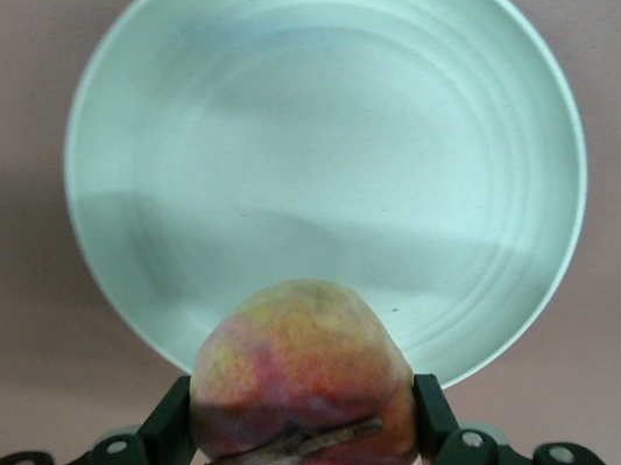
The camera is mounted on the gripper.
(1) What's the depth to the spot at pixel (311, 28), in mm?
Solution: 186
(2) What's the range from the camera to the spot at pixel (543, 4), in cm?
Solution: 17.8
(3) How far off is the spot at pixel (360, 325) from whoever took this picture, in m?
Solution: 0.146
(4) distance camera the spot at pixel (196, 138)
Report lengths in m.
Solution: 0.208
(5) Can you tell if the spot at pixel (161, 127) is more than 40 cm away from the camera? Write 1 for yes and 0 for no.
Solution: 0
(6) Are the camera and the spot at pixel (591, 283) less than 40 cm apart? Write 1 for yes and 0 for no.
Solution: 1
